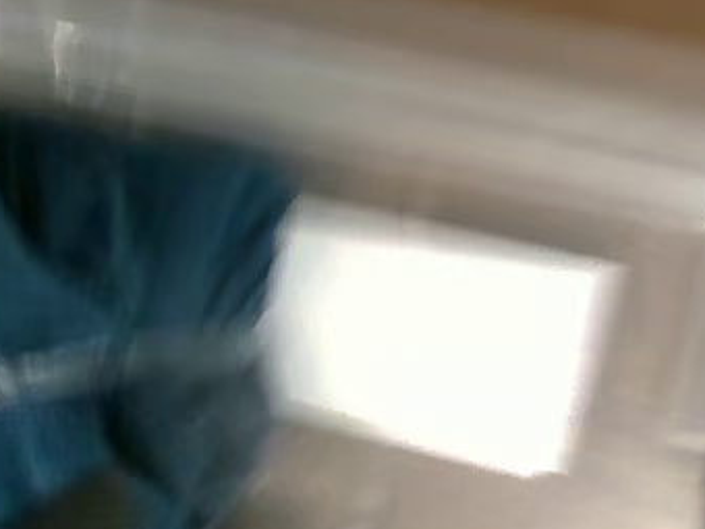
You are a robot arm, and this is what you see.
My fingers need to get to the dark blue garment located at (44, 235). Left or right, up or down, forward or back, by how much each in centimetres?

Left by 9.1 cm, up by 0.3 cm, forward by 8.5 cm.

